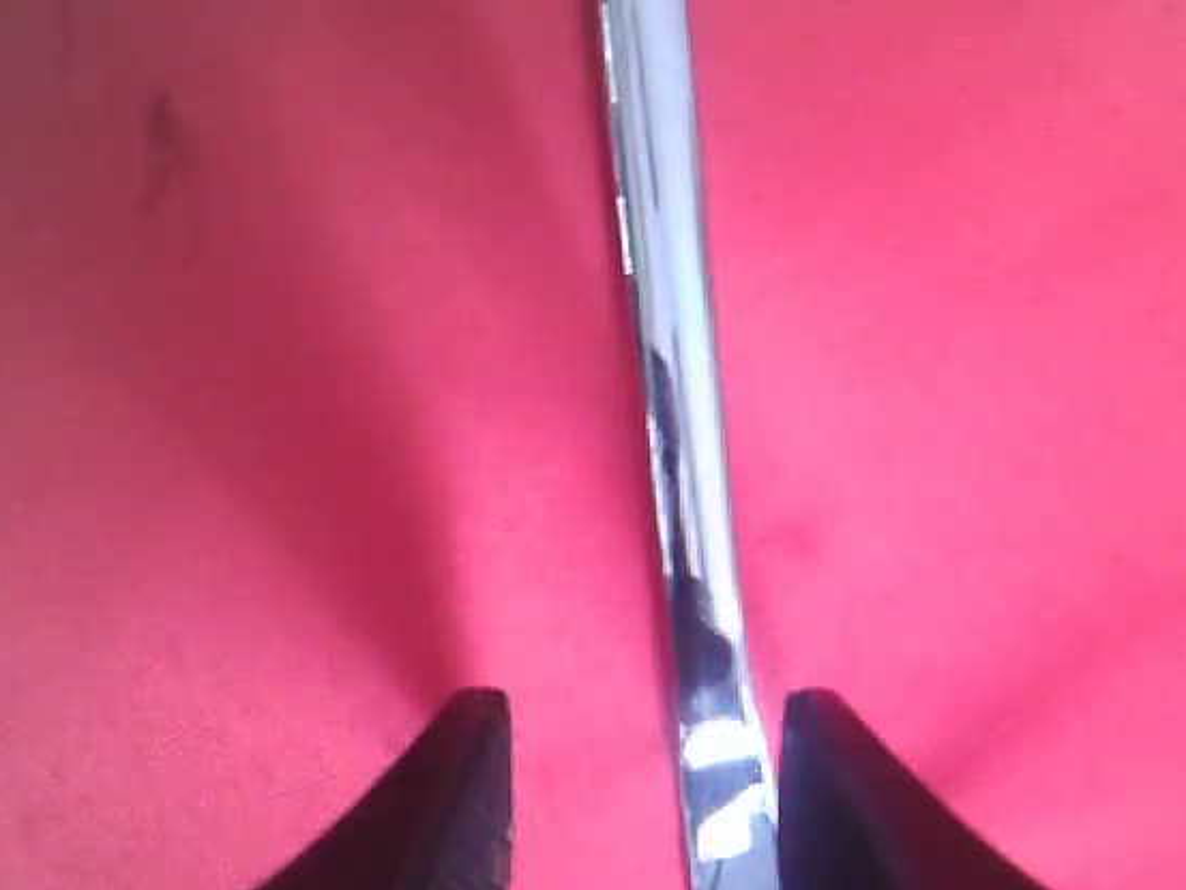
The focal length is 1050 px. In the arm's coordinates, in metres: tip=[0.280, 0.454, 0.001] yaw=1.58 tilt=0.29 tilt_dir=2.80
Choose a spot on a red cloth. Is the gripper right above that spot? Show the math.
Red cloth: at (305, 438)
Going straight down, the gripper lands at: (642, 738)
Offset right in the picture ≈ -0.041 m
Offset up in the picture ≈ 0.036 m
Picture right, in the arm's axes = (cos(yaw), sin(yaw)) = (cos(1.58), sin(1.58)) = (-0.009, 1.000)
Picture up, in the arm's axes = (-sin(yaw), cos(yaw)) = (-1.000, -0.009)
Move = offset right · picture right + offset up · picture up = -0.041 · (-0.009, 1.000) + 0.036 · (-1.000, -0.009) = (-0.036, -0.041) m
Target = tip + move = (0.280, 0.454) + (-0.036, -0.041) = (0.244, 0.413) m
Distance to move = √((-0.036)² + (-0.041)²) = 0.055 m
Lined up (within 0.02 m)? 0.055 ≥ 0.02, so no
